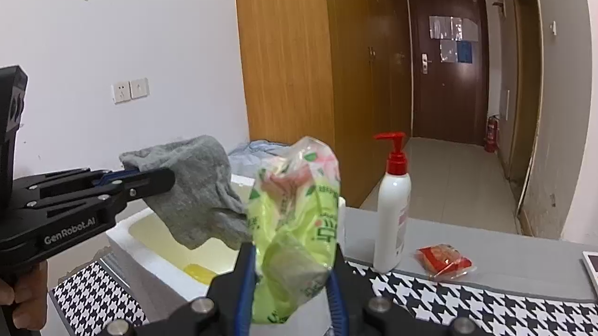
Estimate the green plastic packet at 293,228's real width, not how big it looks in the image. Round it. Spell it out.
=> Four centimetres
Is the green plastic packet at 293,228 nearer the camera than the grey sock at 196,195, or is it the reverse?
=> The green plastic packet
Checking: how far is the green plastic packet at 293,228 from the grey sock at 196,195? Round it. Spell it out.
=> Fourteen centimetres
